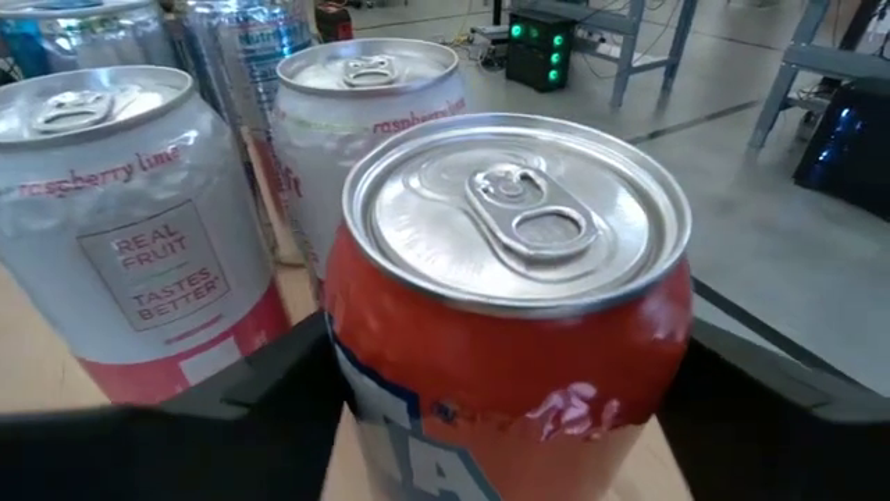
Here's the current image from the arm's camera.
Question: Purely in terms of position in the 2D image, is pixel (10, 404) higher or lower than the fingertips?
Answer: Lower

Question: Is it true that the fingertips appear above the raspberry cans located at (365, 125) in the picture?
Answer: No

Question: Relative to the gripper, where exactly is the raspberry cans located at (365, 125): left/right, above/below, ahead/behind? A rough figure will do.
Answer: Left: 3 cm, up: 4 cm, forward: 3 cm

